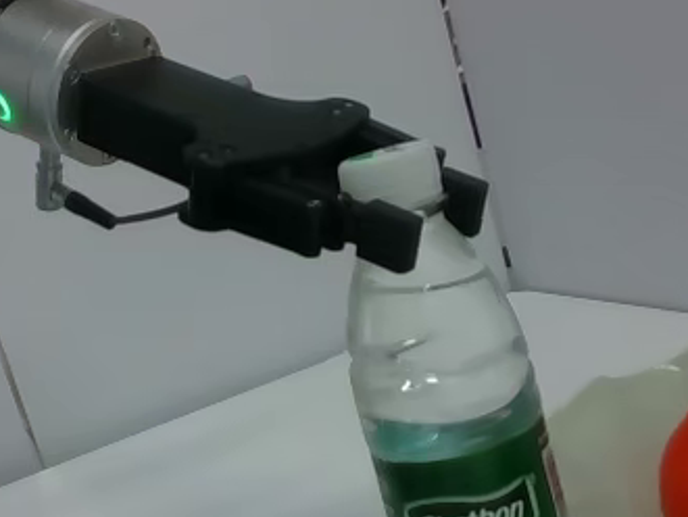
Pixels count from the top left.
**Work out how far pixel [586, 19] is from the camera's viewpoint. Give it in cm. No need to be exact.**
Looks like 86 centimeters.

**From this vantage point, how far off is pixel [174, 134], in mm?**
Depth: 436 millimeters.

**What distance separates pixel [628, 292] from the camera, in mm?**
Somewhere near 912 millimeters.

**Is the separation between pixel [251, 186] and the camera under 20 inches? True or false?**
true

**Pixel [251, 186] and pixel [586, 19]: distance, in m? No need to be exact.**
About 0.50 meters apart.

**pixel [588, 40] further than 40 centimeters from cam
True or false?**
true

